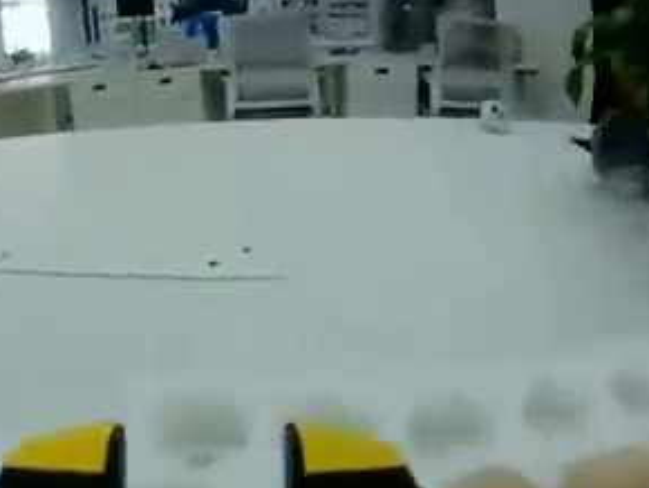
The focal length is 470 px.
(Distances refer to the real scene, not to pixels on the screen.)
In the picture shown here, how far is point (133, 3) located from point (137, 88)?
3320 mm

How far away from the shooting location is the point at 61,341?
26.1cm

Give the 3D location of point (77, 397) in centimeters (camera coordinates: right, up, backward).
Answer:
(-12.9, -8.7, -22.0)

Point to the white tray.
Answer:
(379, 437)

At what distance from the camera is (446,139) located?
0.75 m

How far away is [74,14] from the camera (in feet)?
16.33

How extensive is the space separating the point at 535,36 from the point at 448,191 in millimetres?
2777

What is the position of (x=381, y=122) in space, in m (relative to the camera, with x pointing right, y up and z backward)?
(0.115, 0.228, -0.875)

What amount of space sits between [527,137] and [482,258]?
1.699ft

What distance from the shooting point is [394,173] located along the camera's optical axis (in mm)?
582

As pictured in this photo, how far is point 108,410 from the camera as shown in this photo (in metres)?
0.22

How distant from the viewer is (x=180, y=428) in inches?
8.22

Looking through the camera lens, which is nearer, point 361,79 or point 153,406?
point 153,406

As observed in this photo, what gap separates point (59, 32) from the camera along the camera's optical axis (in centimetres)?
484.4

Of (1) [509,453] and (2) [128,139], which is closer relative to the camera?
(1) [509,453]

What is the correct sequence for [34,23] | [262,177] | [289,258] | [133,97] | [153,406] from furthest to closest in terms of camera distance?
1. [34,23]
2. [133,97]
3. [262,177]
4. [289,258]
5. [153,406]

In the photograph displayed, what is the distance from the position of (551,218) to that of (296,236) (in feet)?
0.90

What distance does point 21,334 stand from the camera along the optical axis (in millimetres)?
261
